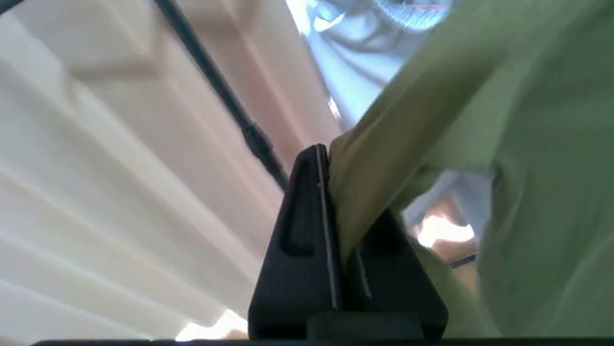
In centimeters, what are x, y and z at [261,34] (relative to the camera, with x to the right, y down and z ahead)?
(-8.3, -25.5, 60.1)

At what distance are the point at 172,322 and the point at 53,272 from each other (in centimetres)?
50.5

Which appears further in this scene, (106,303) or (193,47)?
(106,303)

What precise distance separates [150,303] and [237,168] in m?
0.63

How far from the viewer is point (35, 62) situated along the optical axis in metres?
0.52

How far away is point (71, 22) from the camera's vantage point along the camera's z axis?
503 mm

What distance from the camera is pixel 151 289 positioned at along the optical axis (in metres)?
1.04

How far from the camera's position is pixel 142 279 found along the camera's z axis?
987 mm

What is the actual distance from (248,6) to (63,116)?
416mm

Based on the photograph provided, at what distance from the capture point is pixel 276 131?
0.77 m

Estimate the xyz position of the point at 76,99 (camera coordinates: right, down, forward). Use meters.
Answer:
(-0.409, -0.130, 0.572)

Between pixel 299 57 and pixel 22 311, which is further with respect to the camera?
pixel 22 311

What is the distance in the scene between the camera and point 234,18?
596 millimetres

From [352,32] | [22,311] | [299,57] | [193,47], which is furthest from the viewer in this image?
[22,311]

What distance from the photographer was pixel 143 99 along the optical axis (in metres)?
0.62

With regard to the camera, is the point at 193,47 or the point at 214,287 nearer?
the point at 193,47

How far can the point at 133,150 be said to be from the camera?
66.6 cm

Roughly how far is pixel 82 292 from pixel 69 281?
68mm

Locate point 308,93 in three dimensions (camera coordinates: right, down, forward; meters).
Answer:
(0.002, -0.161, 0.665)

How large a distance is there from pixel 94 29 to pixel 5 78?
0.19m

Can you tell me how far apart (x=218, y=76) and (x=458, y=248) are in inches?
38.28

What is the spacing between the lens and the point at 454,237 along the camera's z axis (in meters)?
1.10

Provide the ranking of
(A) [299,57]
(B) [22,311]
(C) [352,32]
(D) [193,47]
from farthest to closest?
(B) [22,311] → (A) [299,57] → (C) [352,32] → (D) [193,47]
